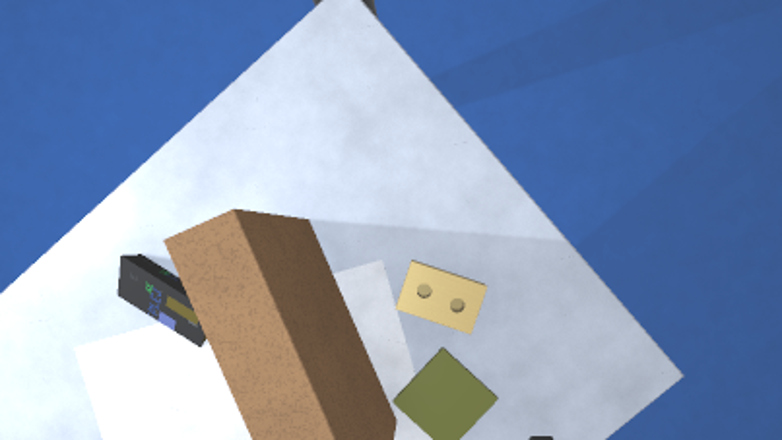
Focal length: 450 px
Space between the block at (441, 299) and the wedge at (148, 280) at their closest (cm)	18.0 centimeters
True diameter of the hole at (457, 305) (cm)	1.4 centimeters
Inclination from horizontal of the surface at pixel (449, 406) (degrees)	0°
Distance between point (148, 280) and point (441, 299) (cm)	29.1 centimeters
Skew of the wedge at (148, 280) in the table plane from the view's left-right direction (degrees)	32°
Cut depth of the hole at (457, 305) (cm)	1.9 centimeters
